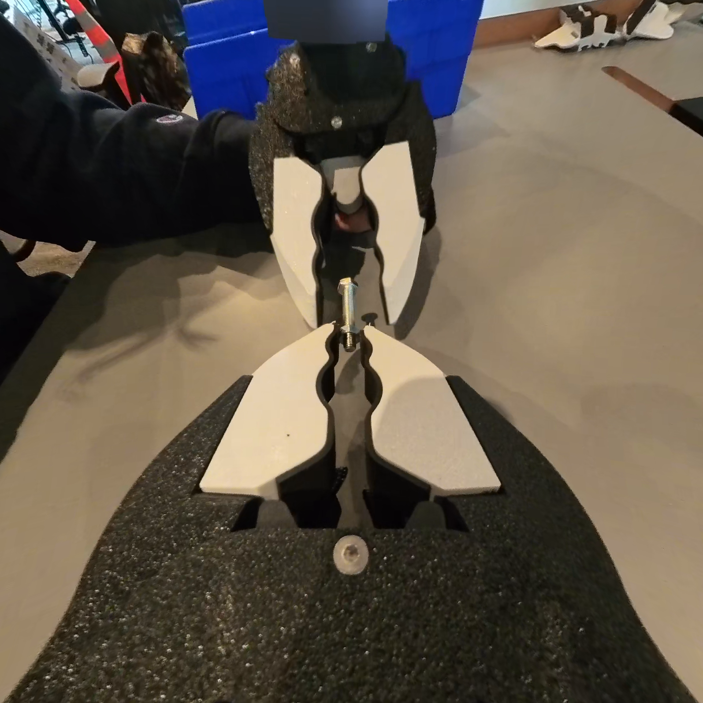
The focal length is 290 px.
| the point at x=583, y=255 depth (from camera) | 21.1 centimetres |
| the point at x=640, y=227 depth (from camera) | 22.0 centimetres |
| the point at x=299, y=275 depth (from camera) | 15.3 centimetres |
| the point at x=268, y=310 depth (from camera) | 21.1 centimetres |
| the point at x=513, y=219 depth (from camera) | 23.9 centimetres |
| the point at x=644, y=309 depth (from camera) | 18.2 centimetres |
